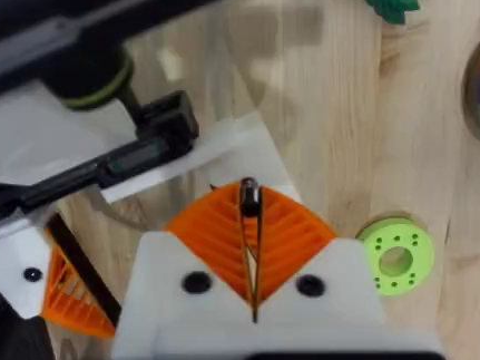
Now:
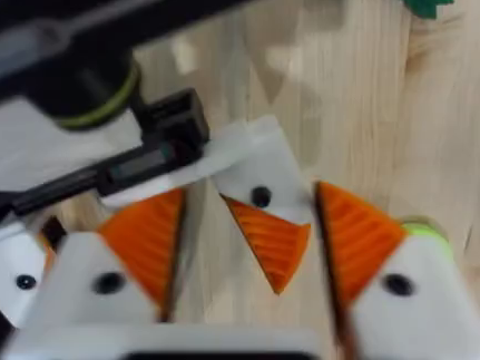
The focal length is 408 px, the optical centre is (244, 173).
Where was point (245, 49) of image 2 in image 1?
[229, 57]
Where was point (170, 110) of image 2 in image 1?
[162, 109]
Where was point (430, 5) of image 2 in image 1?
[398, 11]
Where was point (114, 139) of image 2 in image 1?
[111, 134]
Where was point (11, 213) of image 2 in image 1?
[18, 208]
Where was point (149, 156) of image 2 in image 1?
[144, 150]
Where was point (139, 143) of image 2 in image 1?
[134, 138]
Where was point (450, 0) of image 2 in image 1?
[416, 7]
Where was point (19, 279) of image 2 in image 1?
[26, 272]
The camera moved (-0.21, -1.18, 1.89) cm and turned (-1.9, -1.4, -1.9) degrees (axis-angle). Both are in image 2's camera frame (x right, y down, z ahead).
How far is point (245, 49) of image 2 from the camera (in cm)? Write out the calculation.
In image 1: (229, 57)
Lens distortion: small
With the camera's turn undone = (229, 57) rotated by (1.9, 1.4, 1.9) degrees = (243, 42)
Shift in y = 42 - 49 = -7 px, too small to triangulate
Estimated depth: about 34.4 cm
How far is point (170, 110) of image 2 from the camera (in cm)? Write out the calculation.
In image 1: (162, 109)
Lens distortion: small
With the camera's turn undone = (162, 109) rotated by (1.9, 1.4, 1.9) degrees = (174, 93)
Shift in y = 93 - 110 = -17 px
Pixels from centre = 93 - 173 = -80 px
Depth = (focal length * move down - pixels from centre * move ahead) / shift = (408 * (-1.18) - (-80) * 1.89) / (-17) = (-481.44 - (-151.2)) / (-17) = -330.24 / (-17) = 19.4 cm
